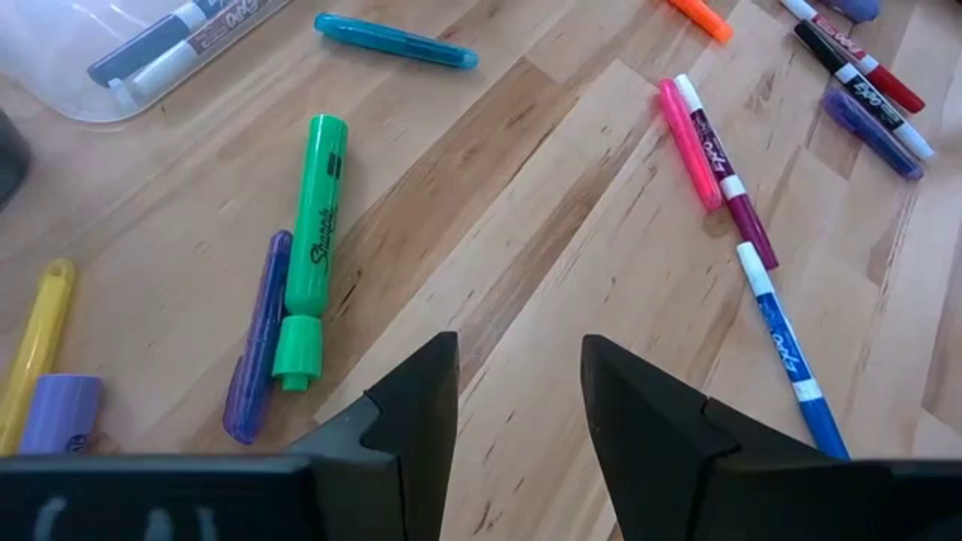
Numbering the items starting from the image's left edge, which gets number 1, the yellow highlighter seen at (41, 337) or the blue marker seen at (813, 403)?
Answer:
the yellow highlighter
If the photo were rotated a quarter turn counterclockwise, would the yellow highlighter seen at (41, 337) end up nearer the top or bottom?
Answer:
bottom
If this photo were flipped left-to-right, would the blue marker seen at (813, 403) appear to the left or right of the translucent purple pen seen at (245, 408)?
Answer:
left
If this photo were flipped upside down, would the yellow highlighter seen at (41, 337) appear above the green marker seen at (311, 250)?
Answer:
yes
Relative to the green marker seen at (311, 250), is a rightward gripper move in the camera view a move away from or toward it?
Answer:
away from
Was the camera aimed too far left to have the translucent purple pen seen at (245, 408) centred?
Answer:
no
